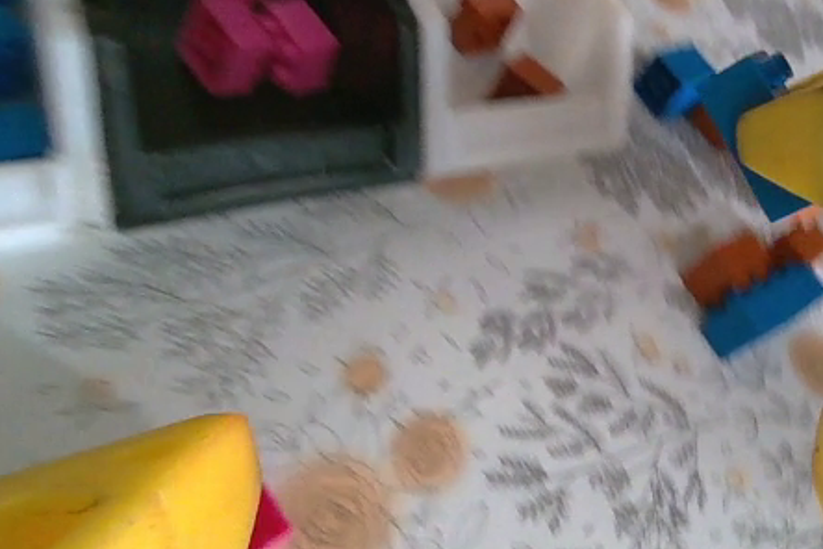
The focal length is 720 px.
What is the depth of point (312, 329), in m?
0.28
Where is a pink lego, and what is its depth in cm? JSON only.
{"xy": [306, 47], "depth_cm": 32.6}
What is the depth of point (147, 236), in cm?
27.7
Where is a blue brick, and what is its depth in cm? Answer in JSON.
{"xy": [772, 303], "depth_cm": 34.8}
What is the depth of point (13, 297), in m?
0.24
